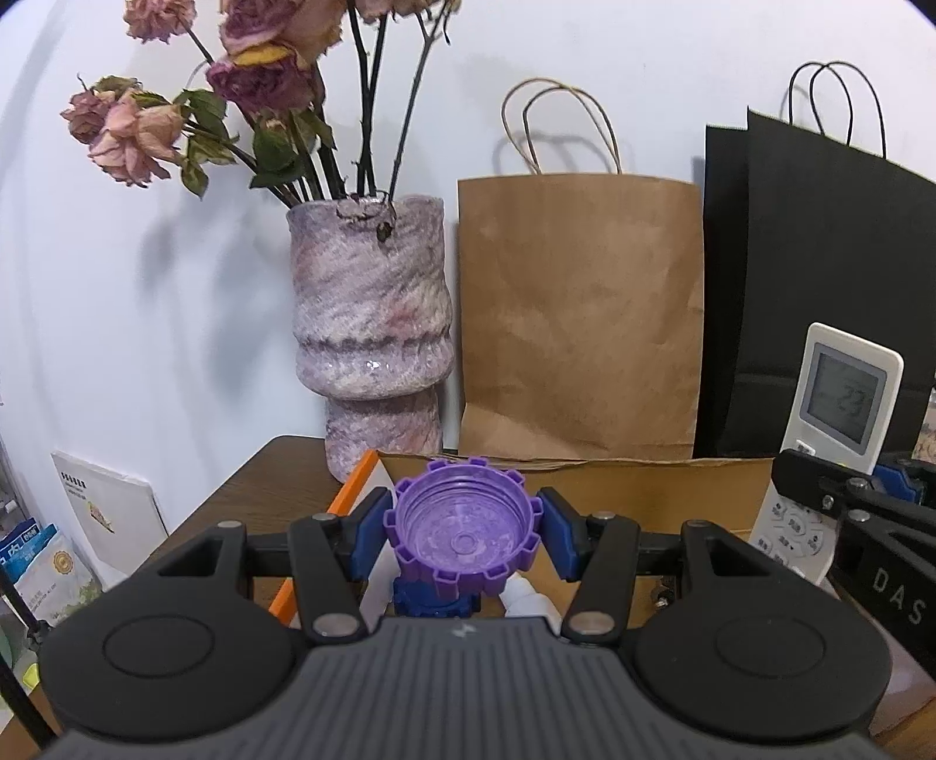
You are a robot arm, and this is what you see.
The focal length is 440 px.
Taking the open cardboard box near (661, 491) as reference, does the purple marbled vase lie to the right or left of it in the picture? -> left
The purple ridged cap near (463, 527) is fixed. To meet it, should the purple marbled vase go farther from the camera or closer to the camera? Reply with one of those two words. -> closer
Considering only the vertical axis of the image, is the remote down or up from the brown paper bag near (580, 316)? -> down
Is the purple ridged cap near (463, 527) more than 7 cm wide? (Y/N) -> N
To bring the remote to the brown paper bag near (580, 316), should the robot move it toward the left or the right side of the image? -> left
